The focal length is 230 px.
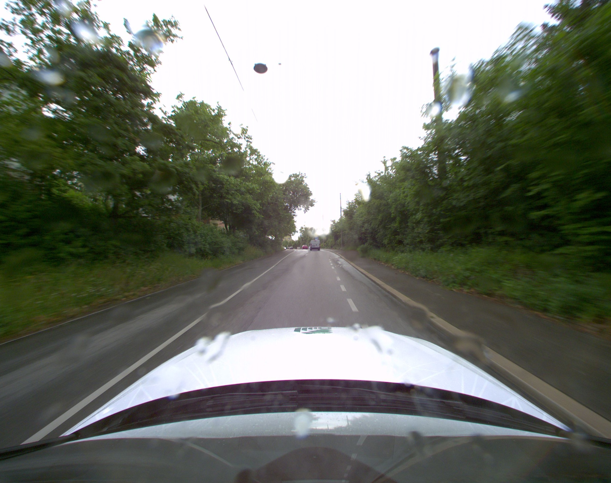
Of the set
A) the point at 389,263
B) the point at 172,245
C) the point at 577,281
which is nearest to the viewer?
the point at 577,281

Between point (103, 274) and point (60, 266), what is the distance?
1172mm

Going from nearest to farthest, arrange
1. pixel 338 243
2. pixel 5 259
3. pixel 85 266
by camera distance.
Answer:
pixel 5 259 < pixel 85 266 < pixel 338 243

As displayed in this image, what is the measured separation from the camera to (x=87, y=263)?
8.14 metres

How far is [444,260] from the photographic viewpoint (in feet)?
24.5

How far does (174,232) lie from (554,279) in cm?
1556

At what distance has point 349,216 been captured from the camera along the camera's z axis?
28288 millimetres

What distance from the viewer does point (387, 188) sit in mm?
13961

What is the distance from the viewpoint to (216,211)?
22882mm

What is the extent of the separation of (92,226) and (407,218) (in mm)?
13982

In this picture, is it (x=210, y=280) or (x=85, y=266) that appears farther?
(x=210, y=280)

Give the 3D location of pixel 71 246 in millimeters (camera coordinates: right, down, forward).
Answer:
(-7742, 201, 7435)

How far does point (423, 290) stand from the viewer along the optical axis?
619 centimetres

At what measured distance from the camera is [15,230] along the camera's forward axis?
642cm

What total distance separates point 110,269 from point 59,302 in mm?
3467

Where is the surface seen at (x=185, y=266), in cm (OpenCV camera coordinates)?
(-653, 136, 1201)

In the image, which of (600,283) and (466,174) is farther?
(466,174)

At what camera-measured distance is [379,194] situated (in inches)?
562

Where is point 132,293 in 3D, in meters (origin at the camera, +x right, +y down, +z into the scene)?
(-5.97, 1.76, 7.69)

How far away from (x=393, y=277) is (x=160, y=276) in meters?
9.53

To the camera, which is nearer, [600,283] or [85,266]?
[600,283]

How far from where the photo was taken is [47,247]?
22.9 ft

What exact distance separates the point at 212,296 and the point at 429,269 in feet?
23.5
